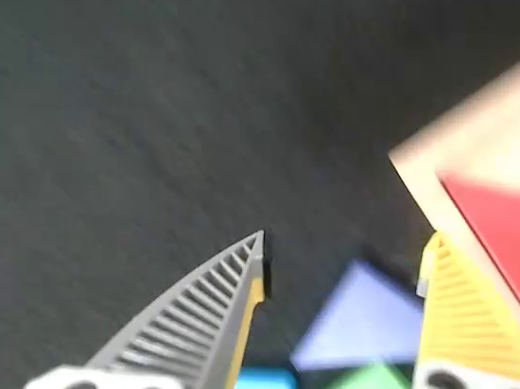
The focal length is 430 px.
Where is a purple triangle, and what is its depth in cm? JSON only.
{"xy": [369, 321], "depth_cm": 15.7}
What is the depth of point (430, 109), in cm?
14.0
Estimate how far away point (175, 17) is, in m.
0.159
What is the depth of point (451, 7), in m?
0.132
